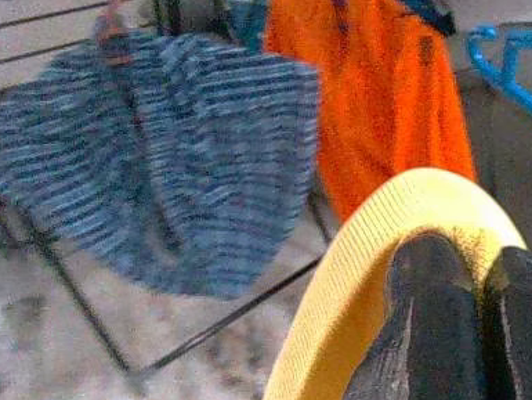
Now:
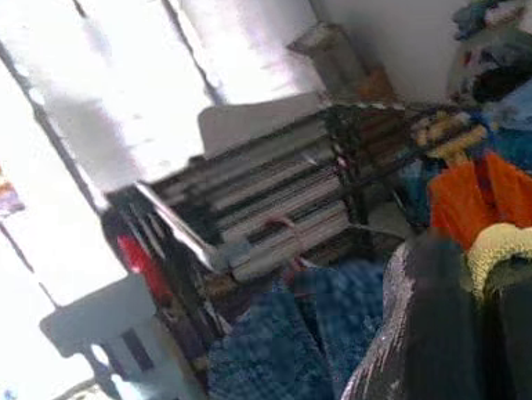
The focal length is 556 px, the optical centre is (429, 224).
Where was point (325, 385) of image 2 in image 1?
[140, 175]
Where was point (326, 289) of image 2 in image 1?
[152, 61]
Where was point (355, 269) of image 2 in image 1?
[192, 43]
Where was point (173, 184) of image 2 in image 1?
out of view
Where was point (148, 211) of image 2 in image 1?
out of view
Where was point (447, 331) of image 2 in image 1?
on the gripper
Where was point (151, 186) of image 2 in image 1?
out of view
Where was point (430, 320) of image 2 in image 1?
on the gripper
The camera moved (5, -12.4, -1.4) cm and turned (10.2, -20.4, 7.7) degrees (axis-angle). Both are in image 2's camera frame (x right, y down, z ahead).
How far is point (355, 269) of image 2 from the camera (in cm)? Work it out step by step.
Match in image 1: (192, 43)
Lens distortion: small
With the camera's turn undone = (192, 43) rotated by (-10.2, 20.4, -7.7) degrees = (394, 175)
Parallax in y = 175 - 269 = -94 px
Pixels from centre = 175 - 224 = -49 px
Depth = (focal length · move down - pixels from centre · move ahead) / parallax = (556 · (-12.4) - (-49) · (-1.4)) / (-94) = (-6894.4 - 68.6) / (-94) = -6963 / (-94) = 74.1 cm
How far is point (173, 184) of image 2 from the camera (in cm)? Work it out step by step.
Match in image 1: out of view, so can't triangulate
Depth ≈ 116.3 cm
